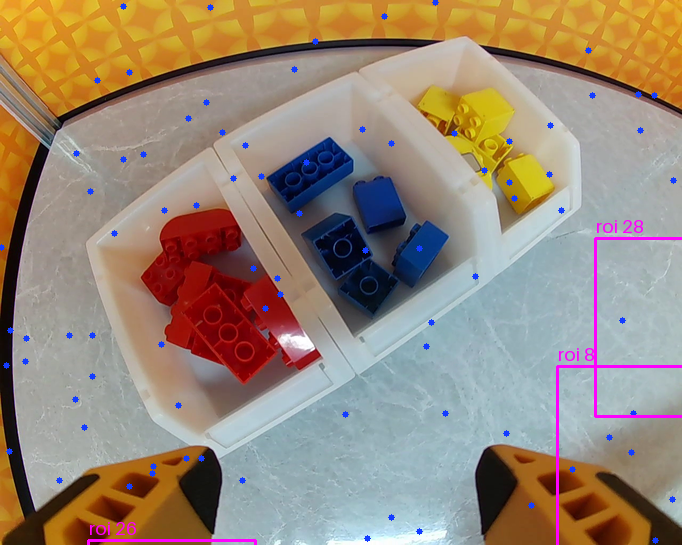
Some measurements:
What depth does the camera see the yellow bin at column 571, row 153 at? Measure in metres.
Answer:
about 0.23 meters
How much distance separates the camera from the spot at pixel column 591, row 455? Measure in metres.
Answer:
about 0.23 meters
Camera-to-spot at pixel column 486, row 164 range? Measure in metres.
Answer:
about 0.28 meters
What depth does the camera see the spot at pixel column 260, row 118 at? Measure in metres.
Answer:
about 0.23 meters
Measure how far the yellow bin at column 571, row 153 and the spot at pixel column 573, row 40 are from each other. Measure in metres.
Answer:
about 0.27 meters
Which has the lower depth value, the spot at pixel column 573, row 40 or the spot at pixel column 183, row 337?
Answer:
the spot at pixel column 183, row 337
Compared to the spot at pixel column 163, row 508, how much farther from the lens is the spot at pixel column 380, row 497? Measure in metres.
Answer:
about 0.18 meters
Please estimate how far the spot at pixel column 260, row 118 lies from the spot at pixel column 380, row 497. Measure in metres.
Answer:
about 0.29 meters
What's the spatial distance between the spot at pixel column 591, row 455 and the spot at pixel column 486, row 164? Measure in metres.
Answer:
about 0.28 meters
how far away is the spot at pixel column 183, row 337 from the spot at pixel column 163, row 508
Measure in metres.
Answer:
about 0.20 meters
